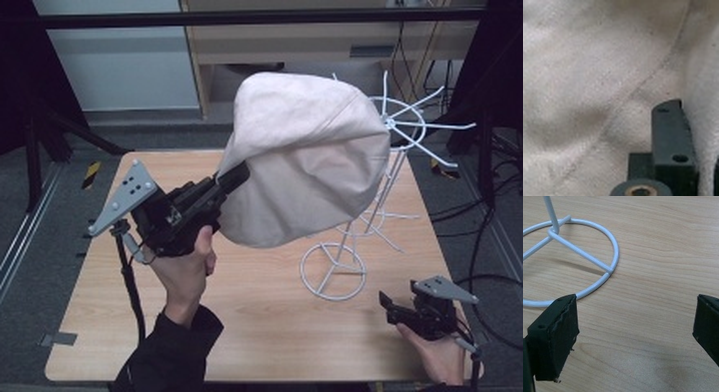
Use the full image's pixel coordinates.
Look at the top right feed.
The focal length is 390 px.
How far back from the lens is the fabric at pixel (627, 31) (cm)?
17.4
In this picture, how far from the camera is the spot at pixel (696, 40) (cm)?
16.3
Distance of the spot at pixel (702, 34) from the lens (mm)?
163
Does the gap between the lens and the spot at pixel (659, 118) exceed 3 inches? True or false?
True.
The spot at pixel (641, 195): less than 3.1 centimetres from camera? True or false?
False.
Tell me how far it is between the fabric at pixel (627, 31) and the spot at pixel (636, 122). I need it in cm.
4.4
